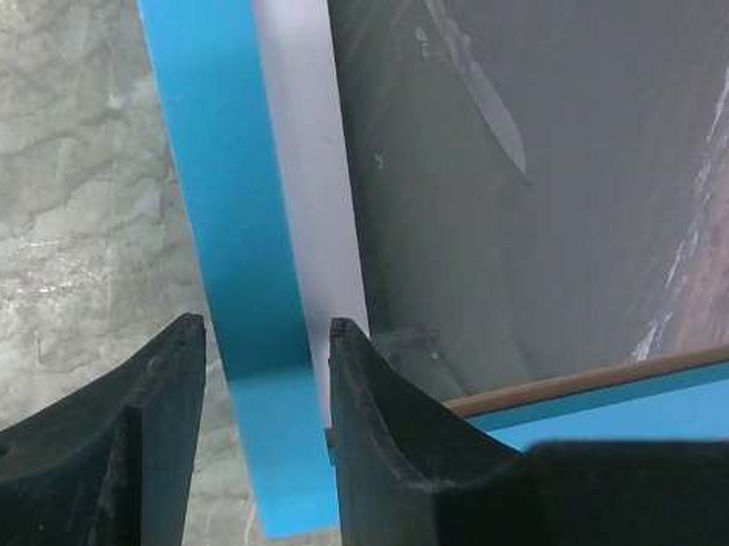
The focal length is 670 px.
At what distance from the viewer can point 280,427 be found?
0.155m

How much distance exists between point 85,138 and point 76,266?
0.031 meters

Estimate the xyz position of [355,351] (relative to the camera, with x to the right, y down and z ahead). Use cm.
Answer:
(-0.2, 1.3, 11.7)

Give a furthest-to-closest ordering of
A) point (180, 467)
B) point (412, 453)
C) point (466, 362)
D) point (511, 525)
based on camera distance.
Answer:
1. point (466, 362)
2. point (180, 467)
3. point (412, 453)
4. point (511, 525)

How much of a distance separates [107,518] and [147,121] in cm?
9.3

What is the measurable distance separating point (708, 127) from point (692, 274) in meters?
0.037

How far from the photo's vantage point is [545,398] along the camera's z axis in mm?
181

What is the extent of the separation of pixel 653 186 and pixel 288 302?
0.091 m

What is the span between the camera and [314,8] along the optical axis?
0.126 m

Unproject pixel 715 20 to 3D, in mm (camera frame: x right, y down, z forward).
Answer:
(76, -55, 152)

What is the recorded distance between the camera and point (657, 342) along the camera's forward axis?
183 mm

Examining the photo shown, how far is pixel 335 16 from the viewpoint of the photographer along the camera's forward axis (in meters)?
0.130

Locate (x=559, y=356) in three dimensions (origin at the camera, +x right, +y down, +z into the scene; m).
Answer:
(0.049, 0.021, 0.178)

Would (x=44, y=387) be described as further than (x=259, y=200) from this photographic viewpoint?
Yes

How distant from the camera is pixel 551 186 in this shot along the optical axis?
160 mm

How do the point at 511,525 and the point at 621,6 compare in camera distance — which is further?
the point at 621,6

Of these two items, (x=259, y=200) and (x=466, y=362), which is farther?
(x=466, y=362)

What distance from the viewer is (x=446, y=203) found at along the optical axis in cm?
15.5

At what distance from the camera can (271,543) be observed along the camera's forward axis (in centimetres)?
19.9

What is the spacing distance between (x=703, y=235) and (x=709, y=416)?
1.89 inches

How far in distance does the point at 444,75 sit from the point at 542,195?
3.8 cm

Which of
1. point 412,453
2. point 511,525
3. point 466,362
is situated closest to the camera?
point 511,525

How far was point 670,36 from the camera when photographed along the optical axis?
0.151 meters
